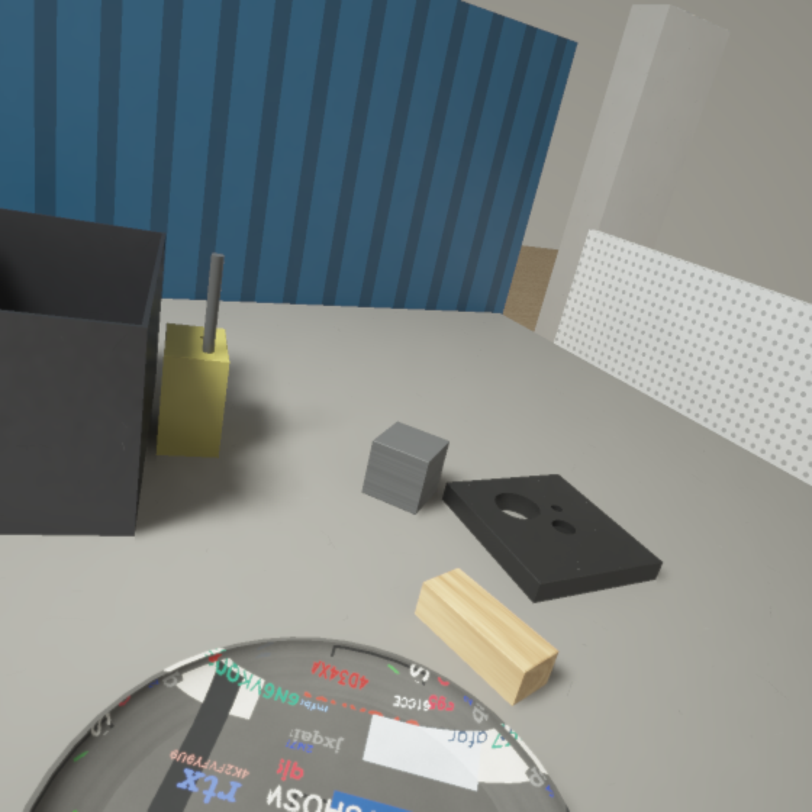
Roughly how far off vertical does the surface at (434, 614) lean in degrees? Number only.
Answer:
0
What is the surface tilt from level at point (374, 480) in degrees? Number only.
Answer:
90
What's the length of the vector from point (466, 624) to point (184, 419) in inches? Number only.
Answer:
9
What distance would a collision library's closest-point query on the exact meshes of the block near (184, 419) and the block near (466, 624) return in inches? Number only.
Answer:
8
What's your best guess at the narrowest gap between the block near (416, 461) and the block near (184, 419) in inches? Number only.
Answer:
4
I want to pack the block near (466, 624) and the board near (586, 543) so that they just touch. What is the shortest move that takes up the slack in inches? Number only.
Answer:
2
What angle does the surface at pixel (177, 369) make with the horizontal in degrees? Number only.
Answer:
90
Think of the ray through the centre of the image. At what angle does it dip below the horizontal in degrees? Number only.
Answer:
23
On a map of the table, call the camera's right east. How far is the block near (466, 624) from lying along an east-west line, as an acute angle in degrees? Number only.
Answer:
49
